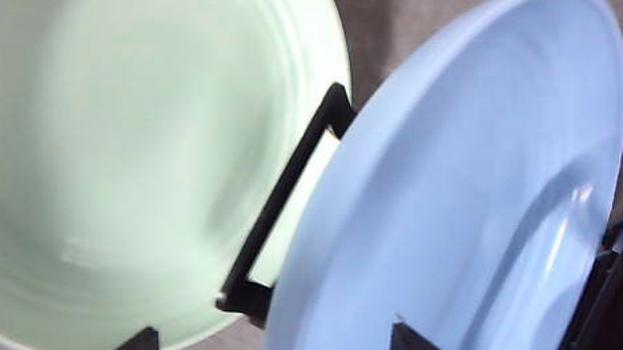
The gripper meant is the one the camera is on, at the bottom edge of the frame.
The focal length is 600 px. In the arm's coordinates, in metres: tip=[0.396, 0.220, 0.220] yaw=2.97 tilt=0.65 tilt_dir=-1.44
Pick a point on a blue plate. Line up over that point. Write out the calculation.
Blue plate: pixel (462, 244)
Going straight down, the gripper lands at: (277, 345)
Offset right in the image: about 0.047 m
Offset up in the image: about 0.035 m
Image right, in the arm's axes = (cos(yaw), sin(yaw)) = (cos(2.97), sin(2.97)) = (-0.985, 0.171)
Image up, in the arm's axes = (-sin(yaw), cos(yaw)) = (-0.171, -0.985)
Move = offset right * image right + offset up * image up = 0.047 * (-0.985, 0.171) + 0.035 * (-0.171, -0.985) = (-0.052, -0.026) m
New position = tip + move = (0.396, 0.220) + (-0.052, -0.026) = (0.344, 0.194) m
Length of the move = sqrt((-0.052)^2 + (-0.026)^2) = 0.058 m
Lined up to begin with (within 0.02 m)? 0.058 >= 0.02, so no
